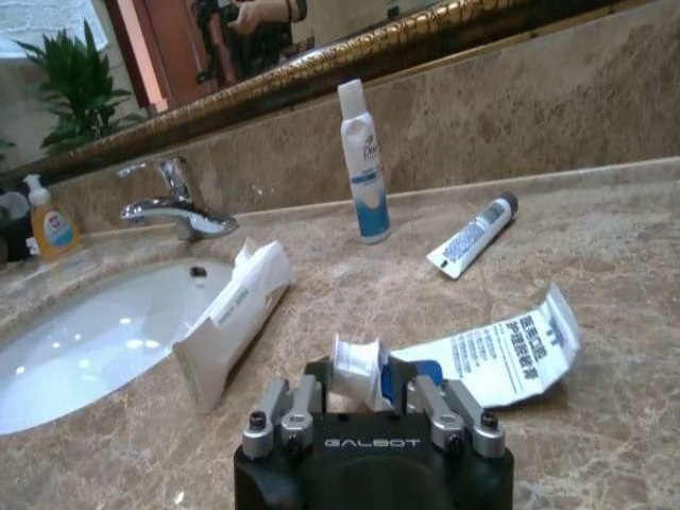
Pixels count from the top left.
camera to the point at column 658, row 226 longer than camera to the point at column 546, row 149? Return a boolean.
false
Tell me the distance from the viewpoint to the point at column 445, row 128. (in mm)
464
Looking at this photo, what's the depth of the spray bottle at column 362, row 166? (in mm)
387
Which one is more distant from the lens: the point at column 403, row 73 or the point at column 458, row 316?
point at column 403, row 73
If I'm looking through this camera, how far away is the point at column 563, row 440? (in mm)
170
